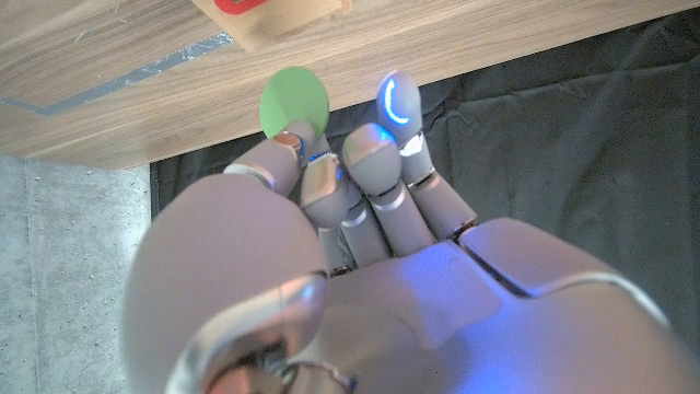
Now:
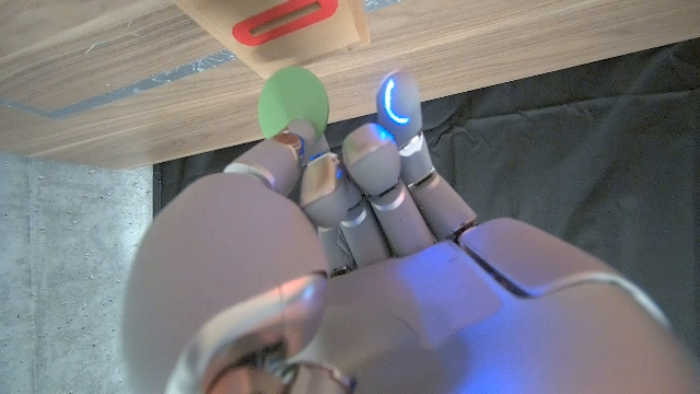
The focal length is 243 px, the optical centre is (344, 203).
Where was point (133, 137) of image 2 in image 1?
[128, 133]
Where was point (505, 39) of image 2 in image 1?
[494, 16]
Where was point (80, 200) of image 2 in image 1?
[78, 201]
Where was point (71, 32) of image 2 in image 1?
[59, 19]
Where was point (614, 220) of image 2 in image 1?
[610, 196]
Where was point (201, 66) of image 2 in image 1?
[191, 53]
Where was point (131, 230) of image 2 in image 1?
[130, 230]
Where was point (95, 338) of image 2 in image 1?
[97, 337]
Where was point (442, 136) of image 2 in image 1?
[436, 120]
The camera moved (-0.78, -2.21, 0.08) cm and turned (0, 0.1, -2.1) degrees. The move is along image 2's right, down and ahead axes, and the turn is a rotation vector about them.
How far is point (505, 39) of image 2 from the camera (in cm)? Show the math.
Match in image 1: (494, 16)
Lens distortion: small, but non-square pixels can throw off triangulation
Estimated depth ~ 34.2 cm
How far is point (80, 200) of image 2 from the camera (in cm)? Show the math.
Match in image 1: (78, 201)
Lens distortion: small
With the camera's turn undone = (78, 201) rotated by (0, -0.1, 2.1) degrees = (77, 191)
Disparity in y = 191 - 200 = -9 px, too small to triangulate
Estimated depth ~ 57.2 cm
